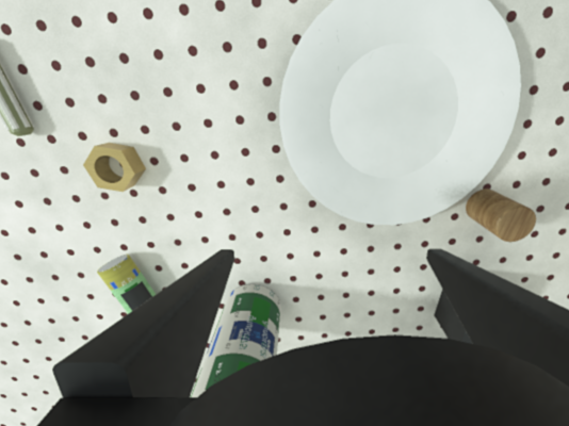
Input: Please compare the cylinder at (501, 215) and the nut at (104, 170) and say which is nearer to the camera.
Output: The cylinder.
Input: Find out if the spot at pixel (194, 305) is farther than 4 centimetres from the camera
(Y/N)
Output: Y.
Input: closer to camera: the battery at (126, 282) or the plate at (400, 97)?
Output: The plate.
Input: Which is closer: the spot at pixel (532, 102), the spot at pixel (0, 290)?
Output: The spot at pixel (532, 102).
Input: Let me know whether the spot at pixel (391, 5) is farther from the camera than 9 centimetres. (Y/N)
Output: Y.
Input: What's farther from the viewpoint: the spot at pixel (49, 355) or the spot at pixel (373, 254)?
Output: The spot at pixel (49, 355).
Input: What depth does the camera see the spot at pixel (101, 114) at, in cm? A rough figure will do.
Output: 22 centimetres.
